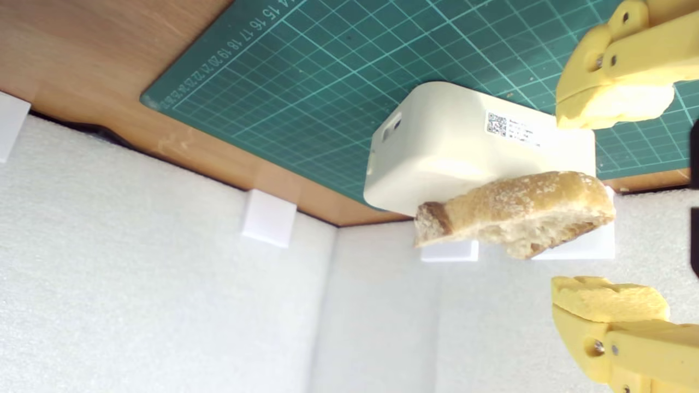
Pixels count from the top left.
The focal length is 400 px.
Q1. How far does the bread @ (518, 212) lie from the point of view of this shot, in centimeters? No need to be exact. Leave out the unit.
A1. 24

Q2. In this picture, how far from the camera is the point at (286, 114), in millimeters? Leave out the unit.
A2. 350

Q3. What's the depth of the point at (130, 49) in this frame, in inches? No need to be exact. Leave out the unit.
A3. 12

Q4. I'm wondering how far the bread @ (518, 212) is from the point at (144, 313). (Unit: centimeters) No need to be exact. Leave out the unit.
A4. 43

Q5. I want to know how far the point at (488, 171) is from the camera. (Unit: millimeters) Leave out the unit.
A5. 260

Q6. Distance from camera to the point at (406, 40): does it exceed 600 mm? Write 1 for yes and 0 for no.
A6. 0

